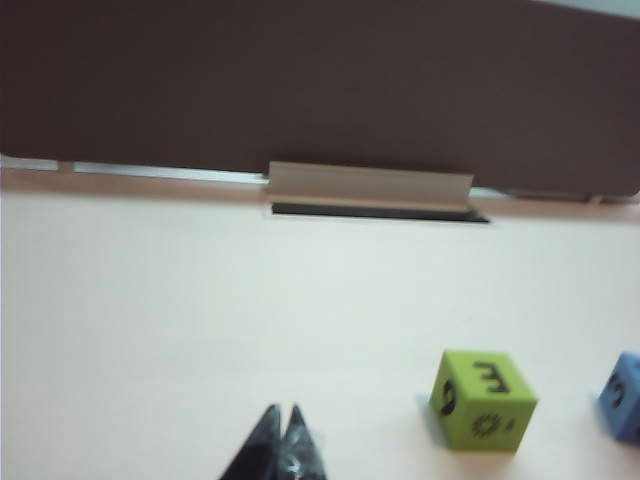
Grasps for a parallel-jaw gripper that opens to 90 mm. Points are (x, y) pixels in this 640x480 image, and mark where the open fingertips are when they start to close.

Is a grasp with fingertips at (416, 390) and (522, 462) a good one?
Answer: No

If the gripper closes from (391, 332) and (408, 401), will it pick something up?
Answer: No

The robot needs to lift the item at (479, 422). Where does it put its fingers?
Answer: [[430, 374], [536, 434]]

